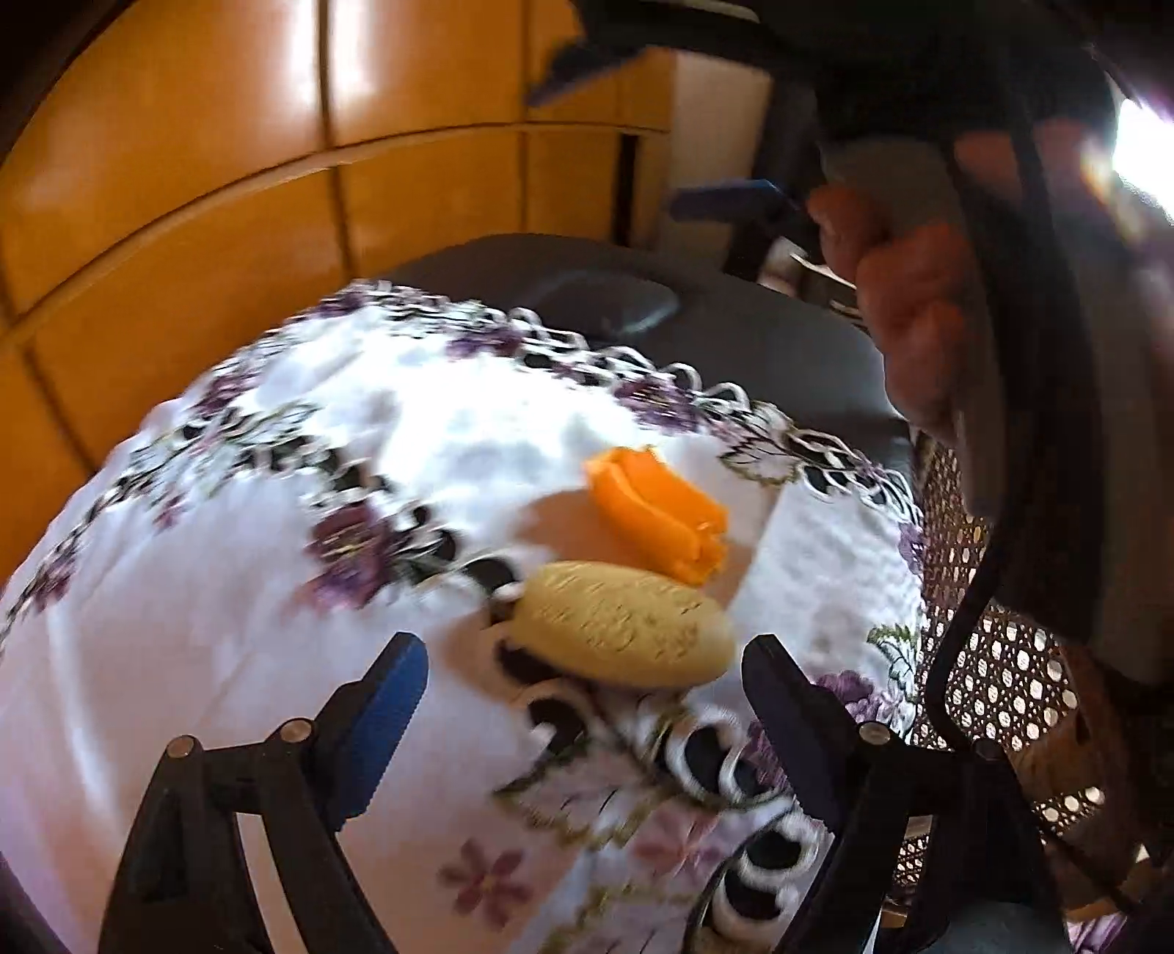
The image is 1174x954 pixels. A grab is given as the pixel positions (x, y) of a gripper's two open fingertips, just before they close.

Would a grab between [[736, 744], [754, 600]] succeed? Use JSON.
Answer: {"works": false, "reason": "slips"}

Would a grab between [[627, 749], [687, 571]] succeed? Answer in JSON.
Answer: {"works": false, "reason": "blocked"}

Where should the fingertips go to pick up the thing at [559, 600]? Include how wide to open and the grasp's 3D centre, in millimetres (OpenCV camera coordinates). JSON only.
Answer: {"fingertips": [[509, 599], [747, 661]], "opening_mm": 89, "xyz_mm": [15, 42, 155]}

